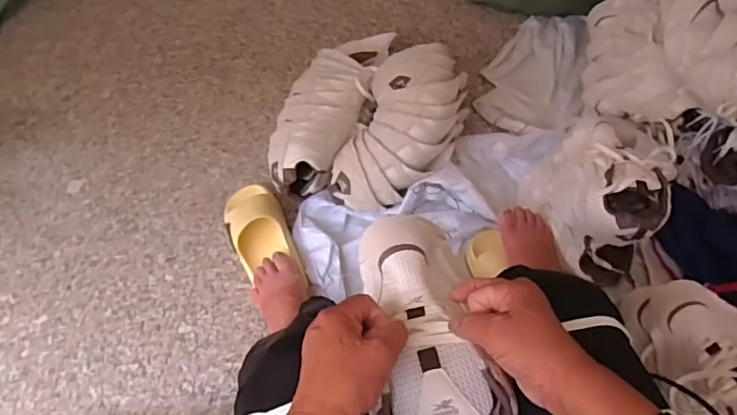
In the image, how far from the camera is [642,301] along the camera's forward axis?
680 mm

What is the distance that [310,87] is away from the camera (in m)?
1.05

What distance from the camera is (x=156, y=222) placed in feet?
3.48

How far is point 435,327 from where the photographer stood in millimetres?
438

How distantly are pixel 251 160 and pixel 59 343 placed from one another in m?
0.47

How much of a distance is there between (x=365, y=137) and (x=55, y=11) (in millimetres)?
969

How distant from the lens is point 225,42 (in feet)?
4.29

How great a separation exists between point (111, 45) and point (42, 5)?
277 mm

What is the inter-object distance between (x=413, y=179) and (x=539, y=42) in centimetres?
48.9

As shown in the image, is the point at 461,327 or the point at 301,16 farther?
the point at 301,16

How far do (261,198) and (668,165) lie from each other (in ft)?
2.23

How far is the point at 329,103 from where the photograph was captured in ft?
3.30

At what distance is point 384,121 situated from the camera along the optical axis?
3.221 feet

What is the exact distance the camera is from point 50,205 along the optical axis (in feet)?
3.59

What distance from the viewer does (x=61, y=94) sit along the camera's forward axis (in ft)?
4.07

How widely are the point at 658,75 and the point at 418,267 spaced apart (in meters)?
0.67

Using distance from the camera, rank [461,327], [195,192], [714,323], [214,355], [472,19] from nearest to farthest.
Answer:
1. [461,327]
2. [714,323]
3. [214,355]
4. [195,192]
5. [472,19]

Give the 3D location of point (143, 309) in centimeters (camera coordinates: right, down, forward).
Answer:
(-39.2, 17.7, 96.2)

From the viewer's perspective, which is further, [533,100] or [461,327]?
[533,100]

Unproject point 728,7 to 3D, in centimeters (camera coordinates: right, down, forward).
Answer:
(50.6, -28.0, 73.4)

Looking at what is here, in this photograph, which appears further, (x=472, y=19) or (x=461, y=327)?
(x=472, y=19)

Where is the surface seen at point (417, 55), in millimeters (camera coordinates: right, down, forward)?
(92, -282, 994)

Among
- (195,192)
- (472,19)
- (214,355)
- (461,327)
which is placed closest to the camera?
(461,327)
